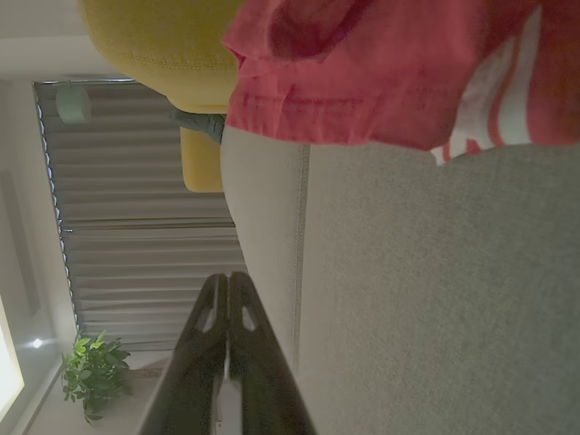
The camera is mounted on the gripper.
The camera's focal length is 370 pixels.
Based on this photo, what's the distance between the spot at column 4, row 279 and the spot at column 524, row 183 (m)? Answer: 3.97
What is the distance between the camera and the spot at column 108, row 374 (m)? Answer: 3.20
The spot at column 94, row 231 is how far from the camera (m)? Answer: 3.68
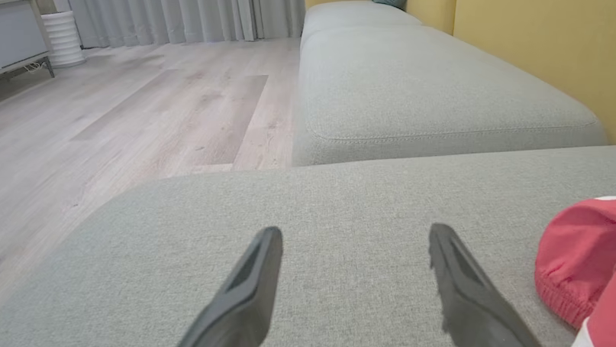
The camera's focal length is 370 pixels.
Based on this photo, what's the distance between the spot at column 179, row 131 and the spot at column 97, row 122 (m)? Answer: 0.48
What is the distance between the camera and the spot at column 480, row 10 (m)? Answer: 1.25
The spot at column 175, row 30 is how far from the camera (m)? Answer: 3.67
